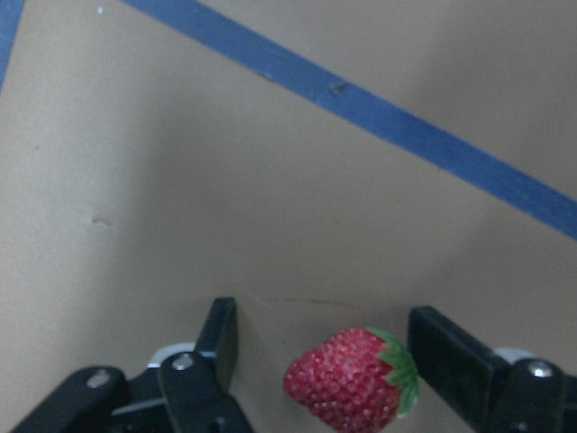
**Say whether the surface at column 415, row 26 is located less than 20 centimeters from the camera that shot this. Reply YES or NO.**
YES

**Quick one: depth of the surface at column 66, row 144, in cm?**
13.7 centimeters

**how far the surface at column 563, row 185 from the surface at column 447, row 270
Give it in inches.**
1.6 inches

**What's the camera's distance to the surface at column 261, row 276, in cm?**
14.2 centimeters

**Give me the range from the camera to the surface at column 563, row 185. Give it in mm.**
122 millimeters

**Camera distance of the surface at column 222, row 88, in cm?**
12.6 centimeters

